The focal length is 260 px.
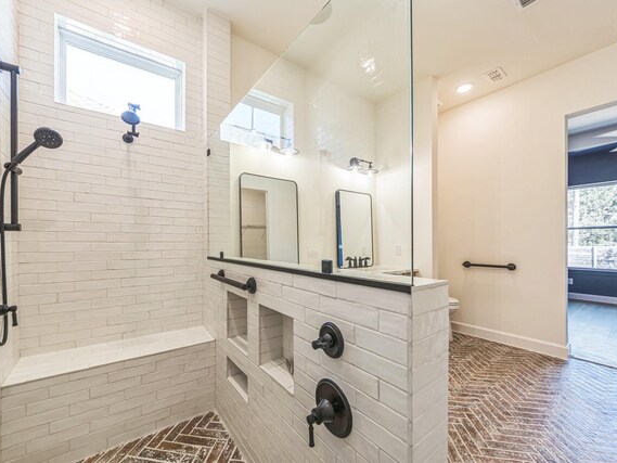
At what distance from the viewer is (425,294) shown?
0.81 m

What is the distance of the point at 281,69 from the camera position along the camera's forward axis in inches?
81.7

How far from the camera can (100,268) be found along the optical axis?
191 cm

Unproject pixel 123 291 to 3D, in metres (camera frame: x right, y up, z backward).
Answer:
(-1.46, -0.47, -2.00)

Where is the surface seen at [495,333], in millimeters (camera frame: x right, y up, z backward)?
(2237, -1229, -3273)

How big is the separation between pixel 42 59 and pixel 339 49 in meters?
2.11

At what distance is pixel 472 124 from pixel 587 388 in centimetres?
297

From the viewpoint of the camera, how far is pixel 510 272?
320cm

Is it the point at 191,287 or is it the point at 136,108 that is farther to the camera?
the point at 191,287

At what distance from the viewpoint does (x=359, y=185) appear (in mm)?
2128

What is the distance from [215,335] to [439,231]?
3290 mm

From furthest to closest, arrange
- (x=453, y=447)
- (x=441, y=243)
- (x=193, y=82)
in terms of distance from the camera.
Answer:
1. (x=441, y=243)
2. (x=193, y=82)
3. (x=453, y=447)

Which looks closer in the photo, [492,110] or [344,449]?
[344,449]

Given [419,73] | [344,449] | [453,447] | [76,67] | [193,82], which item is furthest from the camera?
[419,73]

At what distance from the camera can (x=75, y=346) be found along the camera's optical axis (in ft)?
5.96

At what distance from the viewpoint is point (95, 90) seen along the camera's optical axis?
199 centimetres

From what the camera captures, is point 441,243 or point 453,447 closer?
point 453,447

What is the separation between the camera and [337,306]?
3.25 ft

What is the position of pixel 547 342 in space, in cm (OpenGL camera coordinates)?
(253, -118, -292)

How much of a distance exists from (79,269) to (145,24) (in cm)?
204

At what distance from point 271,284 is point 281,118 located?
1500mm

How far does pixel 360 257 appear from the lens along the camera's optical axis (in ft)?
5.80

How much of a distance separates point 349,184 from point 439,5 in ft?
5.45
